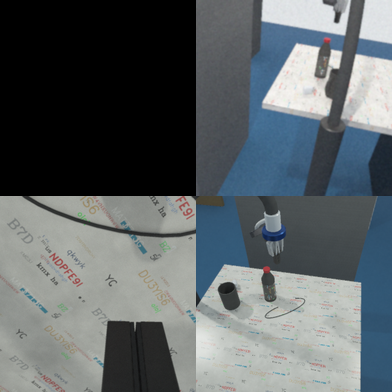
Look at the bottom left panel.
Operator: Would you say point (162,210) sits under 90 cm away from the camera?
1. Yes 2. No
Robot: 1.
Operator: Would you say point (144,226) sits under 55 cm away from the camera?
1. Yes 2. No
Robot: 1.
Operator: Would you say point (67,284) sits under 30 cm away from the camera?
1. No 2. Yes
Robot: 1.
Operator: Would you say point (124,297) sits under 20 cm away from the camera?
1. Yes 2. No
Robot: 2.
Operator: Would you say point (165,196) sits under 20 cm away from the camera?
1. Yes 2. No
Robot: 2.
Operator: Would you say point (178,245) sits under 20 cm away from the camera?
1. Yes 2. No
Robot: 2.
